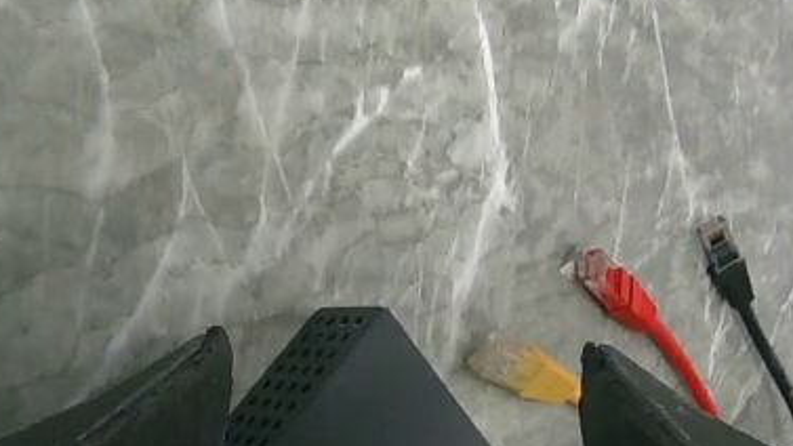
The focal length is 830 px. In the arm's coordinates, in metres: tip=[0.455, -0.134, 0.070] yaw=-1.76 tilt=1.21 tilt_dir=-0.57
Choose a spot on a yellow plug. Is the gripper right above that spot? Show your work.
Yellow plug: at (526, 371)
Going straight down, the gripper lands at: (244, 364)
Error right in the picture ≈ 0.083 m
Error up in the picture ≈ 0.002 m
Picture right, in the arm's axes = (cos(yaw), sin(yaw)) = (cos(-1.76), sin(-1.76)) = (-0.188, -0.982)
Picture up, in the arm's axes = (-sin(yaw), cos(yaw)) = (0.982, -0.188)
Move = error right × picture right + error up × picture up = 0.083 × (-0.188, -0.982) + 0.002 × (0.982, -0.188) = (-0.014, -0.082) m
Target = tip + move = (0.455, -0.134) + (-0.014, -0.082) = (0.441, -0.216) m
Length of the move = √((-0.014)² + (-0.082)²) = 0.083 m
Lined up (within 0.02 m)? 0.083 ≥ 0.02, so no
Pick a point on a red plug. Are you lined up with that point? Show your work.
Red plug: at (604, 280)
Going straight down, the gripper lands at: (244, 364)
Error right in the picture ≈ 0.130 m
Error up in the picture ≈ 0.033 m
Picture right, in the arm's axes = (cos(yaw), sin(yaw)) = (cos(-1.76), sin(-1.76)) = (-0.188, -0.982)
Picture up, in the arm's axes = (-sin(yaw), cos(yaw)) = (0.982, -0.188)
Move = error right × picture right + error up × picture up = 0.130 × (-0.188, -0.982) + 0.033 × (0.982, -0.188) = (0.008, -0.134) m
Target = tip + move = (0.455, -0.134) + (0.008, -0.134) = (0.463, -0.268) m
Length of the move = √(0.008² + (-0.134)²) = 0.134 m
Lined up (within 0.02 m)? 0.134 ≥ 0.02, so no
